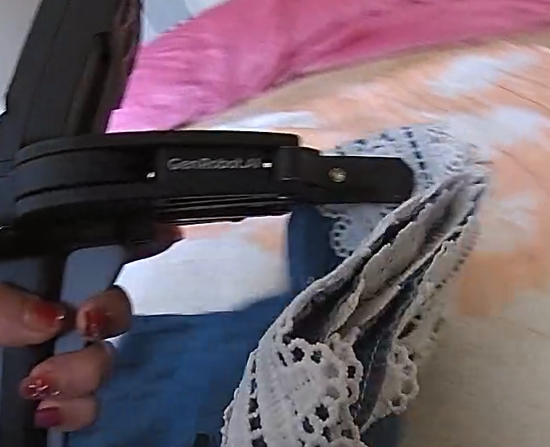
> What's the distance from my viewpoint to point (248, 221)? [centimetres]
45.4 centimetres.
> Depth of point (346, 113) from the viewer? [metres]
0.574 metres.
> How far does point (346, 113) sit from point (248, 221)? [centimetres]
20.8 centimetres.
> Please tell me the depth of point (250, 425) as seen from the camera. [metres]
0.086 metres.
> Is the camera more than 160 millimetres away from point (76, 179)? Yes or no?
No.
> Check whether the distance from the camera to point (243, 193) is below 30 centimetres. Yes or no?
Yes.
